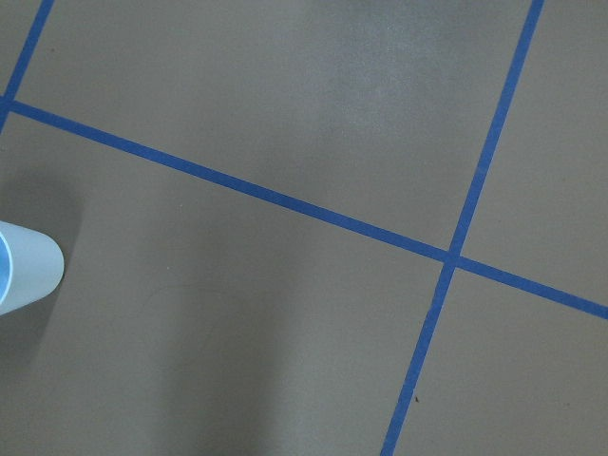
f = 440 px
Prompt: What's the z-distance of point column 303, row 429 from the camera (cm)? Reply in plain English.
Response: It's roughly 36.1 centimeters from the lens.

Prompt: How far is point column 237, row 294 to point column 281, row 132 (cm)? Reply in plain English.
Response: approx 14.2 centimeters

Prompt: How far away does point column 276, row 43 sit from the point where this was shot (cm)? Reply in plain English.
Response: Around 37.7 centimeters.

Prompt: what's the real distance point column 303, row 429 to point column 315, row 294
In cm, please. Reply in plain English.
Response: Roughly 11.2 centimeters.

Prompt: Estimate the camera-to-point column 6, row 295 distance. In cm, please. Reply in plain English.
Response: Somewhere near 28.2 centimeters.

